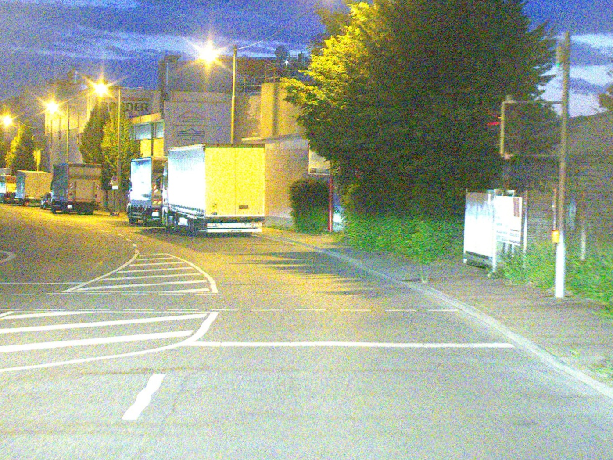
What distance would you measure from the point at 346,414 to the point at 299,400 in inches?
39.3

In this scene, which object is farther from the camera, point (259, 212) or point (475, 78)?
point (259, 212)

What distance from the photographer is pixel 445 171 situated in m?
38.9

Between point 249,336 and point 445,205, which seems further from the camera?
point 445,205

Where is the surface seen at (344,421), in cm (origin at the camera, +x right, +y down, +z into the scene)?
(29, 143, 1132)

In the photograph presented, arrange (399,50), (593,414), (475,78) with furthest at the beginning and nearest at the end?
(399,50) → (475,78) → (593,414)

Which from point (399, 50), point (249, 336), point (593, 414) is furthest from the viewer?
point (399, 50)

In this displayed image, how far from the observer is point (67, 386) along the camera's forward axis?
43.2 feet

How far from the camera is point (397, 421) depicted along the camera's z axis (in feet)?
37.2

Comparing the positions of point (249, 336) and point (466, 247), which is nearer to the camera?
point (249, 336)

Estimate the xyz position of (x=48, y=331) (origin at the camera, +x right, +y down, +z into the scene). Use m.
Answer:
(-3.36, 1.31, 19.51)

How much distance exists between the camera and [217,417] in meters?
11.6

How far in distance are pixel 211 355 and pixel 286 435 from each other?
5.94 metres

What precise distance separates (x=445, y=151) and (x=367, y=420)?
91.8ft

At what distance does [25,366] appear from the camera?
14.9 m

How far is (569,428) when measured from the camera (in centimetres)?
1109

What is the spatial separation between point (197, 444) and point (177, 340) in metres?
8.31

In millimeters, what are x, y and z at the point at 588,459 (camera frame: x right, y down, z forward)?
(1817, 1472, 9716)

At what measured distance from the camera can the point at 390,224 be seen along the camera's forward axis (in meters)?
46.5

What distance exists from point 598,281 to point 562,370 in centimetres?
925

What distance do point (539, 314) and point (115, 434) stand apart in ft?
38.5

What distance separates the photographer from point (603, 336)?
1794cm

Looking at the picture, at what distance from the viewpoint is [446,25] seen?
127 feet
